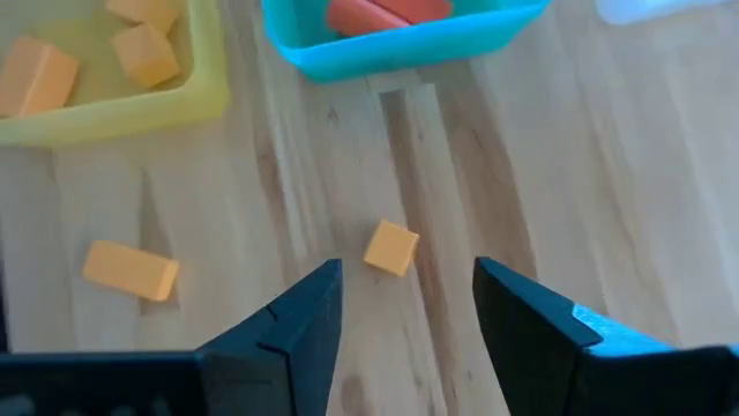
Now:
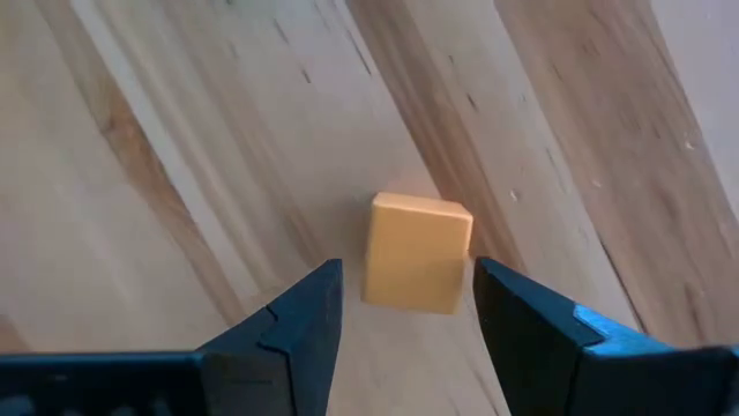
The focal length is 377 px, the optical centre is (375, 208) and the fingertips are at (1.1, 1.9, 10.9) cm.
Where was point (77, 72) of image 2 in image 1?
[255, 125]
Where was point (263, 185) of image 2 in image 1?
[327, 205]
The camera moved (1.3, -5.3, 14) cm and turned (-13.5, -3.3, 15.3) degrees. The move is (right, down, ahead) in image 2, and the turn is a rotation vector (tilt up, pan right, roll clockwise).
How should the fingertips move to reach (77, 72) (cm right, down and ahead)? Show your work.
Same point in image 1: (255, 125)
Lens distortion: small
Corrected for the turn = (255, 125) rotated by (13.5, 3.3, -15.3) degrees = (240, 64)
Shift in x = 240 - 77 = 163 px
Pixels from centre = 240 - 375 = -135 px
Depth = (focal length * move right - pixels from centre * move ahead) / shift = (377 * 1.3 - (-135) * 14) / 163 = (490.1 - (-1890)) / 163 = 2380.1 / 163 = 14.6 cm
Right of the camera: about -11.7 cm
Down from the camera: about -5.4 cm
Offset = (right, down, depth) - fingertips = (-11.7, -5.4, 14.6) - (1.1, 1.9, 10.9) = (-12.8, -7.3, 3.7) cm
Between the fingers? no
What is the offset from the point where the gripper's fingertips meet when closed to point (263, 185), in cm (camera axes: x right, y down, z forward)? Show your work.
Same point in image 1: (327, 205)
Lens distortion: small
Corrected for the turn = (327, 205) rotated by (13.5, 3.3, -15.3) degrees = (337, 126)
Shift in x = 337 - 263 = 74 px
Pixels from centre = 337 - 375 = -38 px
Depth = (focal length * move right - pixels from centre * move ahead) / shift = (377 * 1.3 - (-38) * 14) / 74 = (490.1 - (-532)) / 74 = 1022.1 / 74 = 13.8 cm
Right of the camera = (x - centre x) * depth / focal length = (263 - 375) * 13.8 / 377 = -4.1 cm
Down from the camera = (y - centre y) * depth / focal length = (185 - 208) * 13.8 / 377 = -0.8 cm
Offset = (right, down, depth) - fingertips = (-4.1, -0.8, 13.8) - (1.1, 1.9, 10.9) = (-5.2, -2.7, 2.9) cm
Between the fingers? no
